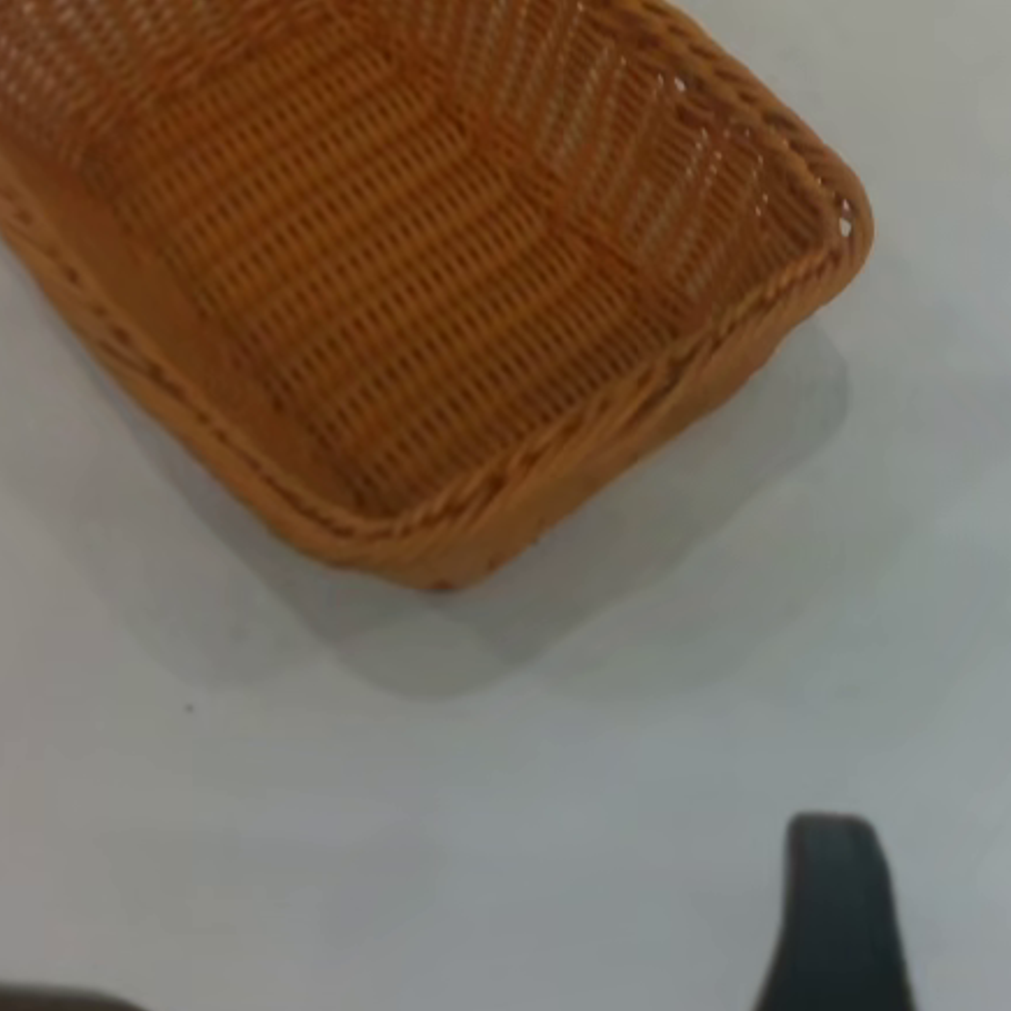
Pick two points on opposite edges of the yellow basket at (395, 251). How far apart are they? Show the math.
Actual size ≈ 22.3 cm
Edges: (45, 292), (840, 292)
Size in the image = 840 - 45 = 795 px
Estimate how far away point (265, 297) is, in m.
0.483
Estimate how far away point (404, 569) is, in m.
0.365
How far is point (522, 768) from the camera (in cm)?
43.0
